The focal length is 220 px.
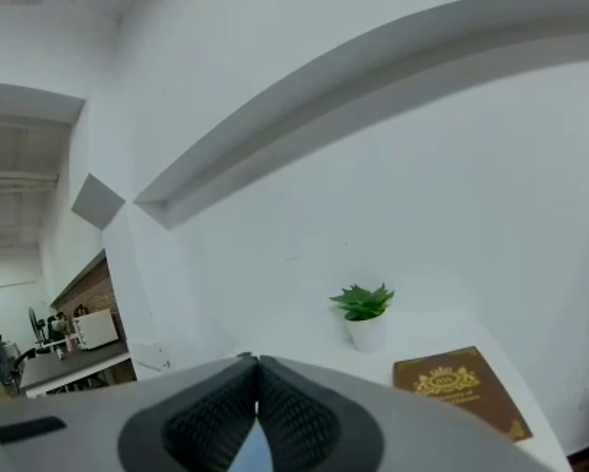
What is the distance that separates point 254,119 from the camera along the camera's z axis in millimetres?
643

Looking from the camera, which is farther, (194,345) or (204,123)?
(194,345)

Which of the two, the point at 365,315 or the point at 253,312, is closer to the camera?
the point at 365,315

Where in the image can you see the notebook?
(247,465)

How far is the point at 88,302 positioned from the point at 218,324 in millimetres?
2077

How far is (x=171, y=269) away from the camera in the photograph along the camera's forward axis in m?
0.901

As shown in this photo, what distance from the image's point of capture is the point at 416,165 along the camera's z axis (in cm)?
54.9

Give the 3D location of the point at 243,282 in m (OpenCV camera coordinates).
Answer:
(-0.188, 0.173, 0.782)

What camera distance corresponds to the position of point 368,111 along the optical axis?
1.927 feet

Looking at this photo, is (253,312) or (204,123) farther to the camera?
(253,312)

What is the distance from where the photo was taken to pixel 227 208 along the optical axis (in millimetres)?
798

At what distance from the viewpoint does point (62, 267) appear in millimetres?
1731

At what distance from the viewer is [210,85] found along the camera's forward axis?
1.979 feet

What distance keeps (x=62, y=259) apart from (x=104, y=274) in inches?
44.89

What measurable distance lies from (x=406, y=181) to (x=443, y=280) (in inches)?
10.93

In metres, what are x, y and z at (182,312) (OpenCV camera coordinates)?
(-0.508, 0.355, 0.880)

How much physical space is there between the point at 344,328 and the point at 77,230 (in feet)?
7.283

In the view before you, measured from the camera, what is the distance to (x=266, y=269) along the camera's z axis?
74.0 centimetres
